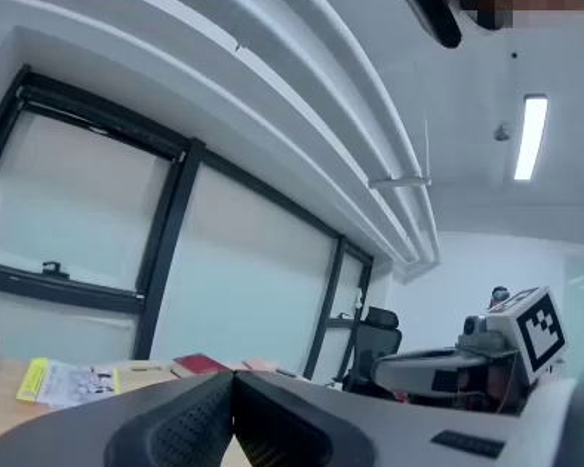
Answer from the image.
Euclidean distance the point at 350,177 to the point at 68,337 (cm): 203
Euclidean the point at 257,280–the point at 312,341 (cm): 108
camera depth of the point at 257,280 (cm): 156
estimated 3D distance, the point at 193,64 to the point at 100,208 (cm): 77
